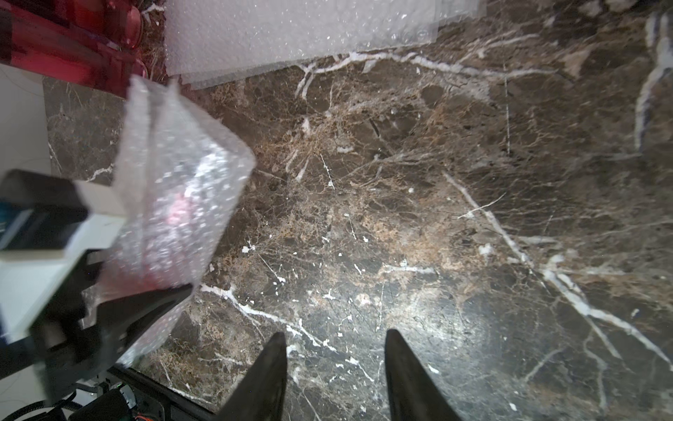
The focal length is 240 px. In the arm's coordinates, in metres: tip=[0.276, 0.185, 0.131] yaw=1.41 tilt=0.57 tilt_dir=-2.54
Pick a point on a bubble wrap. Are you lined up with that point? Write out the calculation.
Bubble wrap: at (230, 40)
Going straight down, the gripper lands at: (393, 264)
Error right in the image: about -0.178 m
Error up in the image: about 0.211 m
Image right, in the arm's axes = (cos(yaw), sin(yaw)) = (cos(1.41), sin(1.41)) = (0.160, 0.987)
Image up, in the arm's axes = (-sin(yaw), cos(yaw)) = (-0.987, 0.160)
Move = error right * image right + error up * image up = -0.178 * (0.160, 0.987) + 0.211 * (-0.987, 0.160) = (-0.237, -0.142) m
Goal = tip + move = (0.276, 0.185) + (-0.237, -0.142) = (0.039, 0.043) m
Distance to move = sqrt((-0.237)^2 + (-0.142)^2) = 0.276 m
Lined up (within 0.02 m)? 0.276 >= 0.02, so no
